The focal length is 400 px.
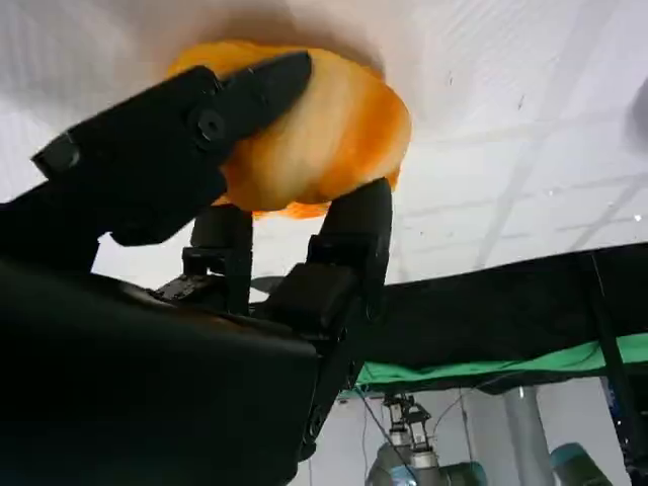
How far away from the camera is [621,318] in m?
0.682

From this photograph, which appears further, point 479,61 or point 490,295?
point 490,295

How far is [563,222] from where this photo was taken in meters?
0.327

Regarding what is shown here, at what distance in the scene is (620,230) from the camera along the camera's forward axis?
357mm

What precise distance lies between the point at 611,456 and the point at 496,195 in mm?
1656

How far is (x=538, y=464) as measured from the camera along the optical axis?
1371mm

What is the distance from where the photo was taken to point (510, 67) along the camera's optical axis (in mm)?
160

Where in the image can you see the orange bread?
(325, 133)

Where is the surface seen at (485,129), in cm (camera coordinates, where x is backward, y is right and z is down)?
(-20.0, 8.1, -6.0)

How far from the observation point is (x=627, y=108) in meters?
0.190

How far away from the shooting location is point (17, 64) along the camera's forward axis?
0.142m

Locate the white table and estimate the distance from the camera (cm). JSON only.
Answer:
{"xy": [507, 123], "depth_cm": 19.6}

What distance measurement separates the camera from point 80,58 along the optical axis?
14.2 centimetres

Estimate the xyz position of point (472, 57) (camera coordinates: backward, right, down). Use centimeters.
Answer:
(-15.4, 5.8, -7.4)

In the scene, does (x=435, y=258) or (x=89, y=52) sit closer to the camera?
(x=89, y=52)

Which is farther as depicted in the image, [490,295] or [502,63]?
[490,295]

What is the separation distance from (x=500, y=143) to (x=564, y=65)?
0.055 metres

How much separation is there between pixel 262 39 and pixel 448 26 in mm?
66

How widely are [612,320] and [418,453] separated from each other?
25.90 inches
